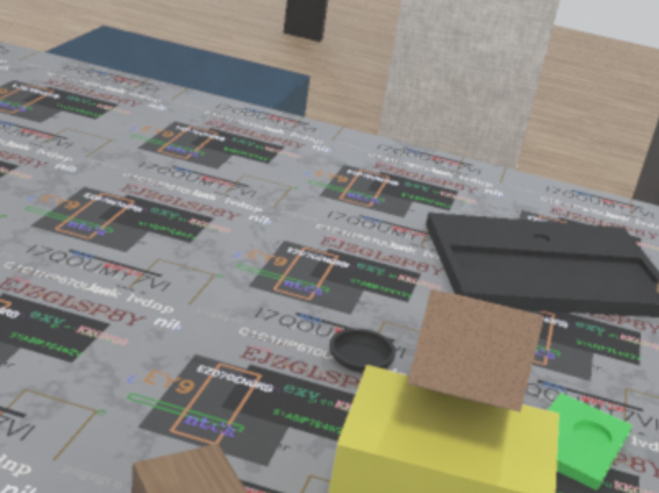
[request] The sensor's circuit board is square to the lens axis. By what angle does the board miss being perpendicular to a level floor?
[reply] 28 degrees
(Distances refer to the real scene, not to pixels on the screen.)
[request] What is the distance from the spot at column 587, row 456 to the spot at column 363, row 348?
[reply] 7.3 in
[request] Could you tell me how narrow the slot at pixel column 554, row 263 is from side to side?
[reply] 1.8 in
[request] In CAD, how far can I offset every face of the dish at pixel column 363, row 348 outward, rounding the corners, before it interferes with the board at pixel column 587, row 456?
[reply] 4.5 in
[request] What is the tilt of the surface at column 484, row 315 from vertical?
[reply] 32 degrees
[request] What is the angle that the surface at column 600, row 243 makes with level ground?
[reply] 0 degrees
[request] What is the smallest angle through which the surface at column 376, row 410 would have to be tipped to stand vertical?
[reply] 90 degrees
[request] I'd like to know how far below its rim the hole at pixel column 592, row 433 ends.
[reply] 0.2 in
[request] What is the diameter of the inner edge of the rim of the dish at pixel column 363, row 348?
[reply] 1.7 in
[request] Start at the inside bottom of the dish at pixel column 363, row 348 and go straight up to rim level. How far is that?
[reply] 0.3 in
